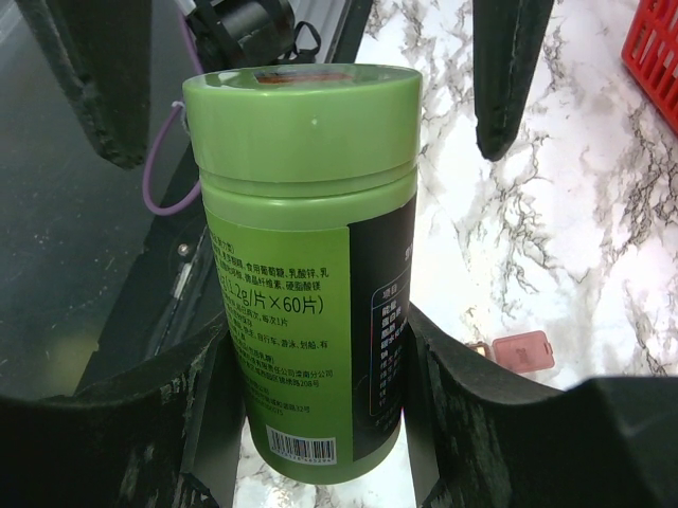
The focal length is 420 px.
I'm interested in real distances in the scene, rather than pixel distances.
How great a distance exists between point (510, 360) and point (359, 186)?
0.910ft

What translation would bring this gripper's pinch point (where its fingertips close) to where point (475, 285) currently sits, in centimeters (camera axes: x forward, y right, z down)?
(21.2, 12.2, 0.6)

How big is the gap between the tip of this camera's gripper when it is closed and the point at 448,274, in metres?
0.24

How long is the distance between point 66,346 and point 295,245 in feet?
1.33

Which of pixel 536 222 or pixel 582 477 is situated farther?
pixel 536 222

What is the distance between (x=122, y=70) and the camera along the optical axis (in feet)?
0.30

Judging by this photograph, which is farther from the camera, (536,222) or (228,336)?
(536,222)

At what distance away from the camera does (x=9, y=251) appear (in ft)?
1.46

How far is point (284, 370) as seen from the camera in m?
0.10

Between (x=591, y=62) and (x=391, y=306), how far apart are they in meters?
0.49

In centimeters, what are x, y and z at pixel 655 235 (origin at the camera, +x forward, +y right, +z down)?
(35.8, 27.3, -1.8)

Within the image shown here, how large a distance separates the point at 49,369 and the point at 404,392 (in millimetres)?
391

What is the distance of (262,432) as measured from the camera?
0.11 meters

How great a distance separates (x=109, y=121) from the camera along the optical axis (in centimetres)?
8.7

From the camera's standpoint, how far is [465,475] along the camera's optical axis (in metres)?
0.07

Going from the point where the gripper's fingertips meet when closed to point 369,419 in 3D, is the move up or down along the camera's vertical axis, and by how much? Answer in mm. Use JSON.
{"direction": "down", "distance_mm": 23}

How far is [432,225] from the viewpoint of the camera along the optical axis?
39.1 centimetres

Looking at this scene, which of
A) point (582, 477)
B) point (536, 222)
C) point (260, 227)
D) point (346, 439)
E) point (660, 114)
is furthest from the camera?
point (660, 114)

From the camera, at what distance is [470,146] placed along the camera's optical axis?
16.72 inches

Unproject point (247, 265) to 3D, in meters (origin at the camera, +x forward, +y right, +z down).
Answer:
(0.085, -0.019, 0.002)

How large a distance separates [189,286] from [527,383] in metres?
0.37

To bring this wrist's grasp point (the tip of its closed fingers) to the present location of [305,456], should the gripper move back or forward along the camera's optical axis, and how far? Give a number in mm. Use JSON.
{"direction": "back", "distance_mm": 39}

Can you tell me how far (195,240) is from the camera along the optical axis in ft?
1.37

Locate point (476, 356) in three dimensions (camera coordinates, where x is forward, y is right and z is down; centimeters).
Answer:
(9.3, 3.0, 2.2)

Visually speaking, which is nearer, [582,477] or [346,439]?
[582,477]

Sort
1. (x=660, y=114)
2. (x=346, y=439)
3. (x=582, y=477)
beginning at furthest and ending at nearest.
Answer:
(x=660, y=114)
(x=346, y=439)
(x=582, y=477)

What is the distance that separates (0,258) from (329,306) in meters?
0.51
